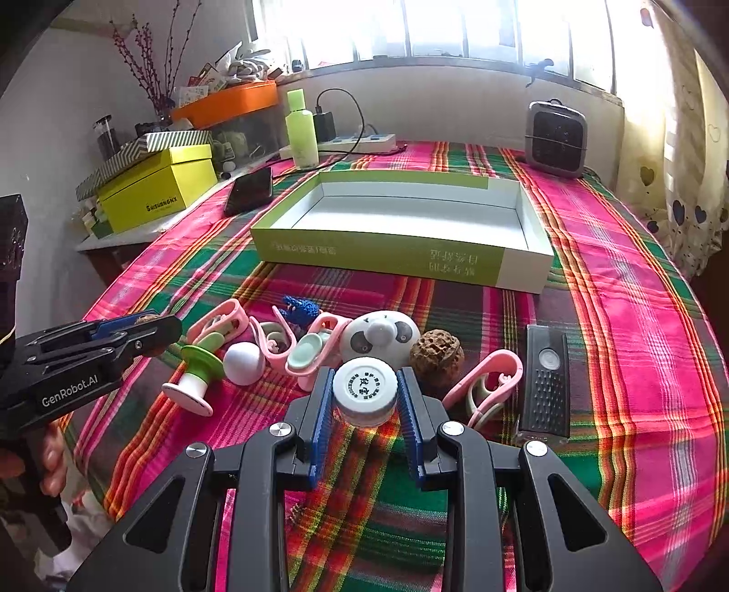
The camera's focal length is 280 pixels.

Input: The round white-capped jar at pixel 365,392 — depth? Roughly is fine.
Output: 11 cm
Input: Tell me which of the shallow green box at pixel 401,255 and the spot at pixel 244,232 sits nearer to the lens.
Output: the shallow green box at pixel 401,255
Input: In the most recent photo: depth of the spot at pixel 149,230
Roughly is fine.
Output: 41 cm
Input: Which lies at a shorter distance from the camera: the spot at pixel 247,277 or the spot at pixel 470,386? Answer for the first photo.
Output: the spot at pixel 470,386
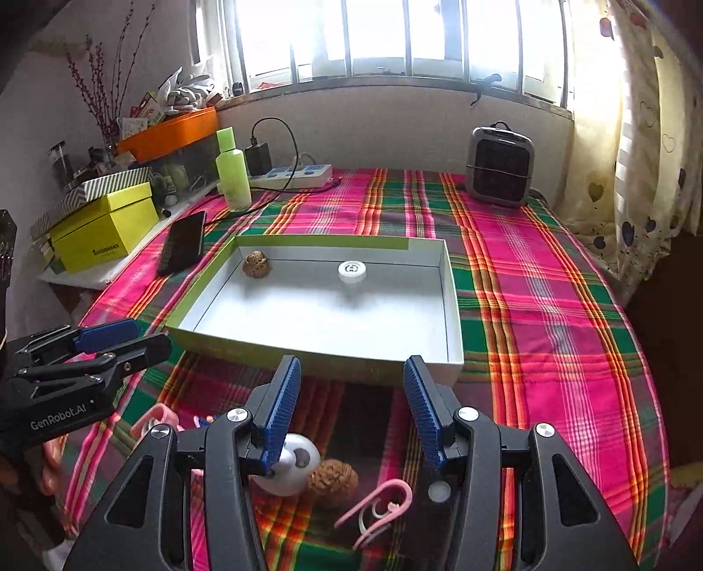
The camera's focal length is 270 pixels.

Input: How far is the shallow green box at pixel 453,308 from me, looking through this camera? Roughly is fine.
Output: 20 cm
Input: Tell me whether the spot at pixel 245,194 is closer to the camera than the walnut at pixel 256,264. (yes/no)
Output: no
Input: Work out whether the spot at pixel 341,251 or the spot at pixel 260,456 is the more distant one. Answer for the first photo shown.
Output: the spot at pixel 341,251
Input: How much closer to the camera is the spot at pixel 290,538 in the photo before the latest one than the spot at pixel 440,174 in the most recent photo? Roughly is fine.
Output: 43 cm
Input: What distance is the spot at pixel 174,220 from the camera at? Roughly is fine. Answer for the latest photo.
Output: 48 cm
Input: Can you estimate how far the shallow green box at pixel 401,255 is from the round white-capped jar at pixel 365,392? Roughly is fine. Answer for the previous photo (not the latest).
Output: 12 cm
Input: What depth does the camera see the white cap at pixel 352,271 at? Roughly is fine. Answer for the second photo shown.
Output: 26 cm
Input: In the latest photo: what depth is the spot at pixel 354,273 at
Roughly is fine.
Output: 26 cm
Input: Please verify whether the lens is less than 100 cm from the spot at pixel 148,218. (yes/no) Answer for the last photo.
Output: yes
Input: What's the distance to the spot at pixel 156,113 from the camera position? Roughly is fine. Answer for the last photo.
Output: 39 cm
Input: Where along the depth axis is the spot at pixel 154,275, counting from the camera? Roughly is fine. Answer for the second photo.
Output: 33 cm
